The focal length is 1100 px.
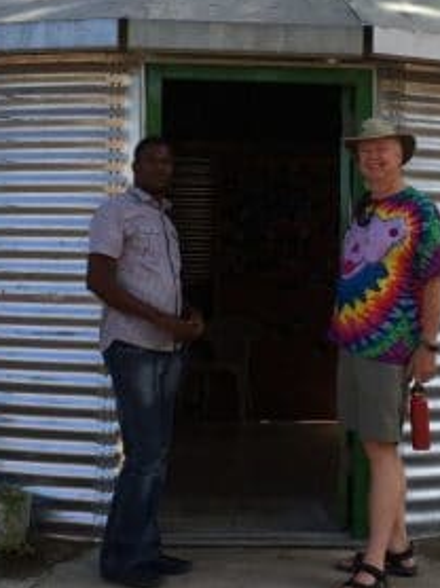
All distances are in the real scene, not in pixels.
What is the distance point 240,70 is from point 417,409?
1.88 m

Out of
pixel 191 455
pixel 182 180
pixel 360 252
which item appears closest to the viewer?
pixel 360 252

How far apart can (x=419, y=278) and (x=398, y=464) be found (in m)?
0.80

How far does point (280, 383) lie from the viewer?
412 inches

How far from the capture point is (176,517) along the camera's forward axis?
6.06 m

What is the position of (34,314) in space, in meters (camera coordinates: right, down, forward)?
(-0.92, 0.10, 5.51)

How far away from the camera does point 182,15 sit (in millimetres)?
5231

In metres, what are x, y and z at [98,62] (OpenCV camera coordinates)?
(-0.61, -1.16, 5.45)

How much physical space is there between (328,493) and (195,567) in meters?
1.84

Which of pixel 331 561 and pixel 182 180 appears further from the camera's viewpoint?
pixel 182 180

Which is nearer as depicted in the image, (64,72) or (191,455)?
(64,72)

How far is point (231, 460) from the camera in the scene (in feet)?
26.3

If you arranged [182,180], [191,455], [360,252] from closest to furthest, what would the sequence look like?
[360,252]
[191,455]
[182,180]

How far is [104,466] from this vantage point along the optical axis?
547cm

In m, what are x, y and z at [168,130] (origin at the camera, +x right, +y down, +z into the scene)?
(-0.49, -1.56, 10.33)

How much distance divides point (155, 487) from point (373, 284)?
1272mm

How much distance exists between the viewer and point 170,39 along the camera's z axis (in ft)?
16.6

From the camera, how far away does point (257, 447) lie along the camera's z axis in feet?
28.3

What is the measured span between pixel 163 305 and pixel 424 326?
3.60 ft

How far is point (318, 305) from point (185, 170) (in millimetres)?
1811

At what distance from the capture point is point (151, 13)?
17.3ft

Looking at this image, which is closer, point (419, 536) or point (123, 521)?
point (123, 521)

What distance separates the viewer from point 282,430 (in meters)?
9.62
